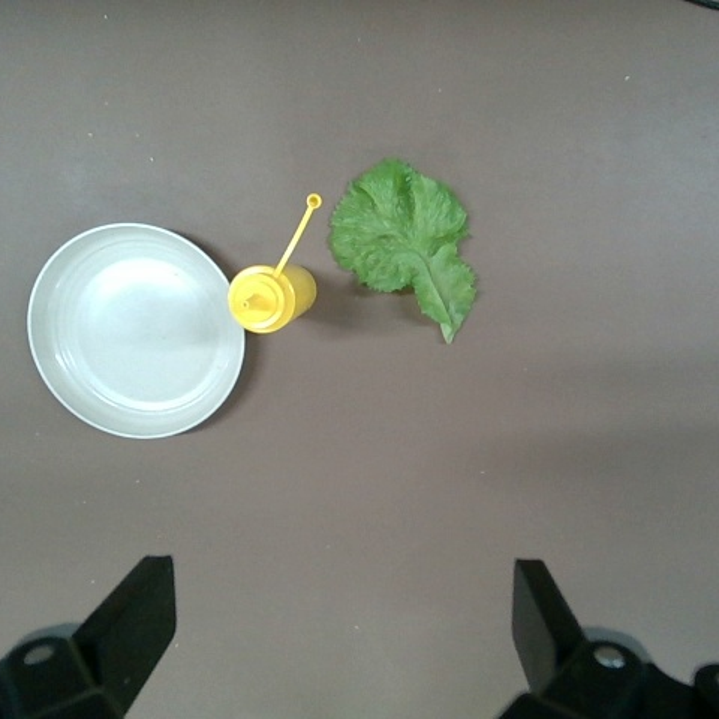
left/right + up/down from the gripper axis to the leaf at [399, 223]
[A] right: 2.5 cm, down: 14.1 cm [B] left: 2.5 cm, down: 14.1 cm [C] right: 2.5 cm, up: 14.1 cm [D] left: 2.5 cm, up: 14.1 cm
C
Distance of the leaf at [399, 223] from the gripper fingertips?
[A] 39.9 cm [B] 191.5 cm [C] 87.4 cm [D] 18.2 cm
A
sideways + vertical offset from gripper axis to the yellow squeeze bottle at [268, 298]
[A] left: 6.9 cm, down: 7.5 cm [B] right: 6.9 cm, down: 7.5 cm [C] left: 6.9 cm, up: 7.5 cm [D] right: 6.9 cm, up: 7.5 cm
C
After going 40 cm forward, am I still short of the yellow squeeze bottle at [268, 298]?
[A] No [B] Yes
A
